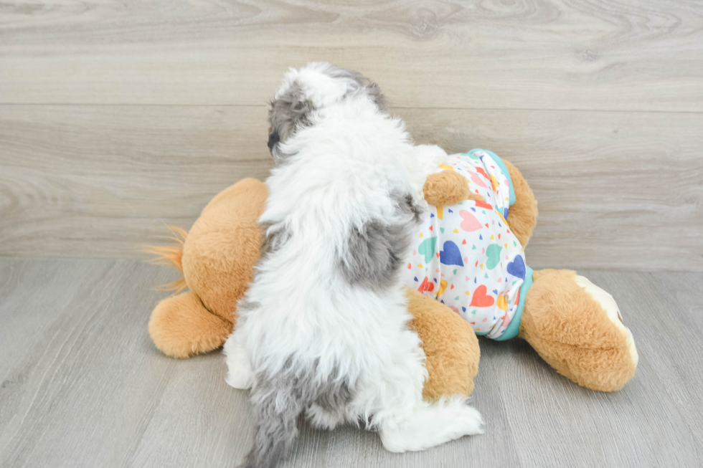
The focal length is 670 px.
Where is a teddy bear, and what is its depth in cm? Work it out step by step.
Position in the image: (430, 297)
Edge pixels: (147, 250), (613, 300)
Size in pixels = sqrt((613 - 147)**2 + (300 - 250)**2) = 469 px
True size ~ 37.0 cm
Depth = focal length * true size / size in pixels = 670 * 37.0 / 469 = 52.9 cm
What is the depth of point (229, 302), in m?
0.550
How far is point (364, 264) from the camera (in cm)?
44.2
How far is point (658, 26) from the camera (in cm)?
56.2
